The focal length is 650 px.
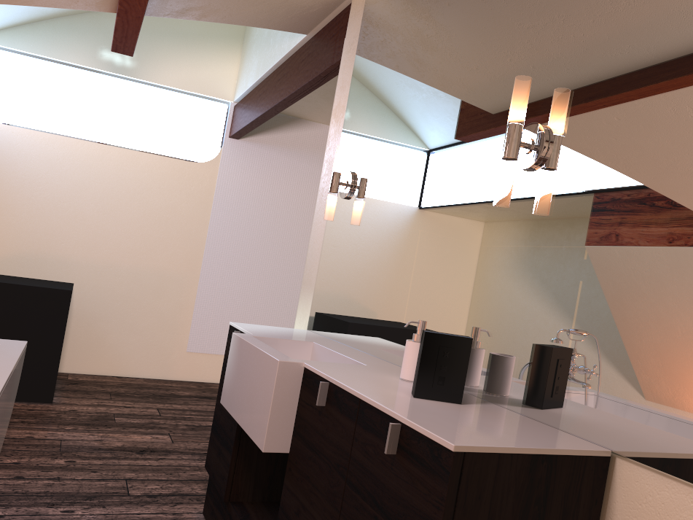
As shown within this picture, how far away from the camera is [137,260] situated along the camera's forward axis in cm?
554

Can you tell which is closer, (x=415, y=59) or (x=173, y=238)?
(x=415, y=59)

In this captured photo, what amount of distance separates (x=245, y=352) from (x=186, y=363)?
12.3ft

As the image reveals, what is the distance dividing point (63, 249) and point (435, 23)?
4.06 meters

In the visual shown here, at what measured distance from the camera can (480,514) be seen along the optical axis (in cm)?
115

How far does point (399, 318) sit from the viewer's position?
7.09ft

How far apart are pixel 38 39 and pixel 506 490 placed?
5.40 metres

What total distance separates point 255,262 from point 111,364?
4.97 ft

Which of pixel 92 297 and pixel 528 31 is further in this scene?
pixel 92 297

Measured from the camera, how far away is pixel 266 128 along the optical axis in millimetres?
5954

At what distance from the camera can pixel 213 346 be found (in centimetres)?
582

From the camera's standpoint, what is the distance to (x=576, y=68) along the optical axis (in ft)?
5.15

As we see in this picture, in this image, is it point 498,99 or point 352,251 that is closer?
point 498,99

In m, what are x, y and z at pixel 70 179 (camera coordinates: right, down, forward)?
(-2.26, -0.66, 5.34)

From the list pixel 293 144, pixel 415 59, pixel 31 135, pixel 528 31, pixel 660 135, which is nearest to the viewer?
pixel 660 135

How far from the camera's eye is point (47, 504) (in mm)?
2700

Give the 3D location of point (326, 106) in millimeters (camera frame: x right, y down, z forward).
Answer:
(-166, -1298, 5531)

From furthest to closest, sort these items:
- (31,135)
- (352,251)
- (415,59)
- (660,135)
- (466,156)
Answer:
(31,135), (352,251), (415,59), (466,156), (660,135)

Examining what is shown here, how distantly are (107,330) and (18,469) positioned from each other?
251 centimetres

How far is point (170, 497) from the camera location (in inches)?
117

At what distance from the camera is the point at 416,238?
7.06 feet

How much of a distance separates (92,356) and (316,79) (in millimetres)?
3195

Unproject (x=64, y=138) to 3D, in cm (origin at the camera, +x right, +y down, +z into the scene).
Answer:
(-229, -99, 532)
